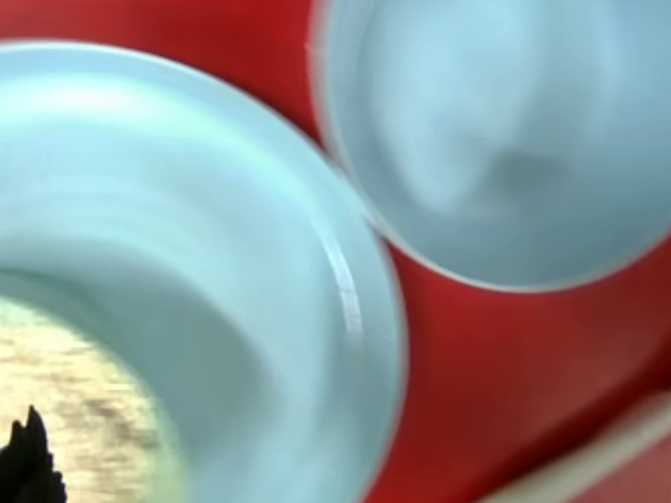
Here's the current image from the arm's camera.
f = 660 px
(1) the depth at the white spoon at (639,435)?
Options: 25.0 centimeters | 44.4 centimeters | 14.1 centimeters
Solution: 25.0 centimeters
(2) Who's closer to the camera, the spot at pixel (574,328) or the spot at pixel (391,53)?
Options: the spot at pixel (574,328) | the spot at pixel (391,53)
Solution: the spot at pixel (391,53)
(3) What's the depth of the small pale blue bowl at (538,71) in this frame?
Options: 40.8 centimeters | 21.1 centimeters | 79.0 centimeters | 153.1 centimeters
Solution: 21.1 centimeters
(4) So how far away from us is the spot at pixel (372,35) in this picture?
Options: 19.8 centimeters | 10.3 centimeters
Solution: 19.8 centimeters
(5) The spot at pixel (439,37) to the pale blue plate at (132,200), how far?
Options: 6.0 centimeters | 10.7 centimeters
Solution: 10.7 centimeters
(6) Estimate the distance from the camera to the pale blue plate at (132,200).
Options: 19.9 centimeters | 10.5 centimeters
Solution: 19.9 centimeters
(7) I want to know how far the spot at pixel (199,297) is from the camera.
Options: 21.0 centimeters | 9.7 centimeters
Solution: 21.0 centimeters
